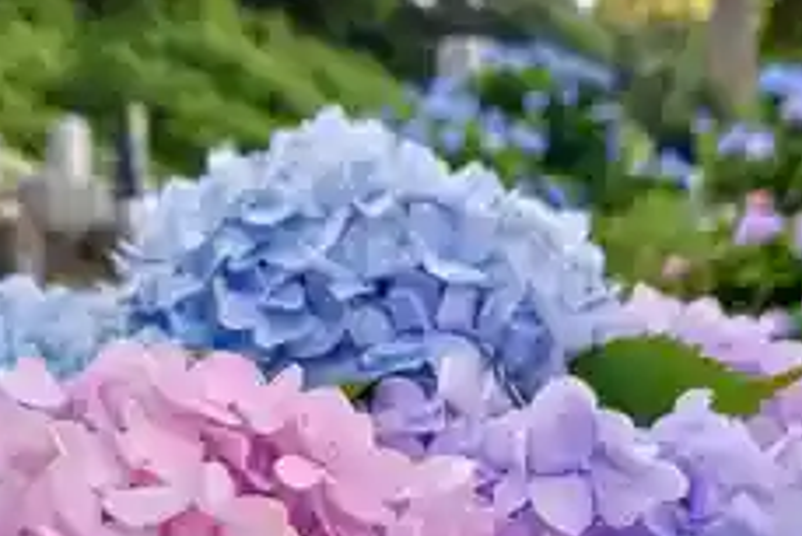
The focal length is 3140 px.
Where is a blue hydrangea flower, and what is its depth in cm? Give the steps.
Position in the image: (362, 260)
Edges: (131, 243), (611, 289)
Span in pixels = √((611 − 131)² + (289 − 243)²) = 482 px
Real span ≈ 13.9 cm
Depth = focal length × real span / span in pixels = 3140 × 13.9 / 482 = 90.6 cm
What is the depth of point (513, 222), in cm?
91.1
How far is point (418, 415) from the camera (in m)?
0.847
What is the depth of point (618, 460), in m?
0.817
